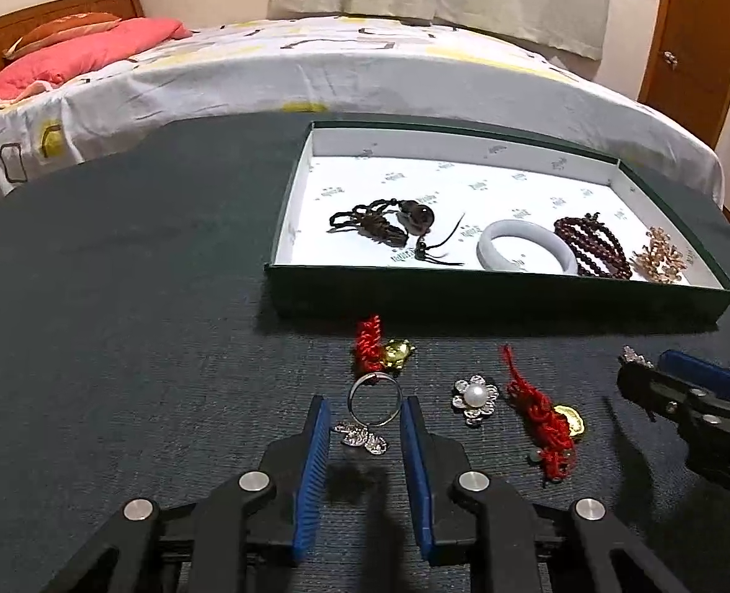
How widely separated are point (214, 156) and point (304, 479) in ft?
1.15

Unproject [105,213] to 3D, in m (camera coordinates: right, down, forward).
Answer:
(-0.223, -0.074, 0.270)

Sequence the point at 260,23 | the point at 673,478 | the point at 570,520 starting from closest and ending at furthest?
1. the point at 570,520
2. the point at 673,478
3. the point at 260,23

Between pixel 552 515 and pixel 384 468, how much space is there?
0.08 metres

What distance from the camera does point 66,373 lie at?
0.16m

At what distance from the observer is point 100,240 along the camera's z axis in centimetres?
24.2

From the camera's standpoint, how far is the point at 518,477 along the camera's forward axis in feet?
0.45

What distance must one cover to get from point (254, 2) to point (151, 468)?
7.035 feet

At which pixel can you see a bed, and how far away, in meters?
(304, 70), 0.515 meters

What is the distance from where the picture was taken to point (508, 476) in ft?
0.45

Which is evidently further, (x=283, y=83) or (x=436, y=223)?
(x=283, y=83)

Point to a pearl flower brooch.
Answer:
(476, 402)

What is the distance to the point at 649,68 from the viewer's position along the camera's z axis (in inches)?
57.12

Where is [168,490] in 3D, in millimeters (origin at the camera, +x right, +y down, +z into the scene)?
(-79, 77, 124)

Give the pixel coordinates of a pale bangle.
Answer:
(528,247)

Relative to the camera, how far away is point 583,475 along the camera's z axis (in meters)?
0.14

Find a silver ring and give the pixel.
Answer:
(376, 402)

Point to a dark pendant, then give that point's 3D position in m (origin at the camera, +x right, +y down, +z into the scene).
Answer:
[385, 222], at (0.013, -0.048, 0.246)

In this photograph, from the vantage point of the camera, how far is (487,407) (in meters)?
0.16

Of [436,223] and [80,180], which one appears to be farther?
[80,180]

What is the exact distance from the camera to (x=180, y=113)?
21.25 inches

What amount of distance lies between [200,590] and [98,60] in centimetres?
134.0

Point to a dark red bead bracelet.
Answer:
(593, 247)
